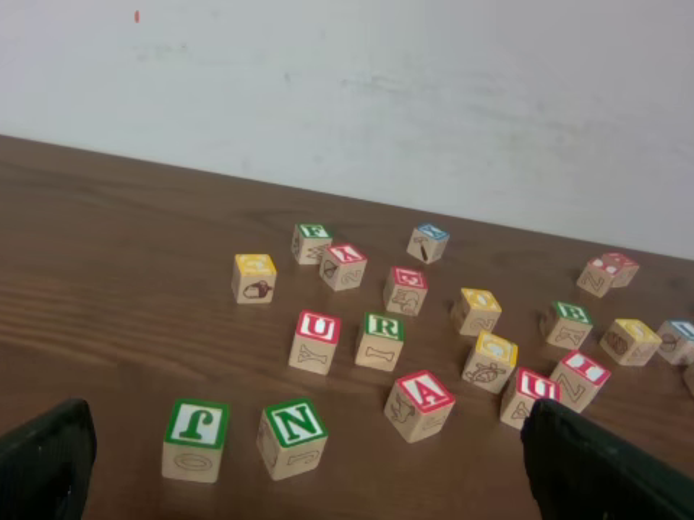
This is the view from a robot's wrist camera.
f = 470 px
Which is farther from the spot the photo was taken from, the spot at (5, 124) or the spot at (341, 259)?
spot at (5, 124)
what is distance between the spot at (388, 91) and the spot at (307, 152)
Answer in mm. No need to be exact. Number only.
122
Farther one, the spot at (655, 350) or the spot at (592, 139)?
spot at (592, 139)
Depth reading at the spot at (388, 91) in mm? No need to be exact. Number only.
566
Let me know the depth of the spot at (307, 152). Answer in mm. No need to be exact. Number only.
597
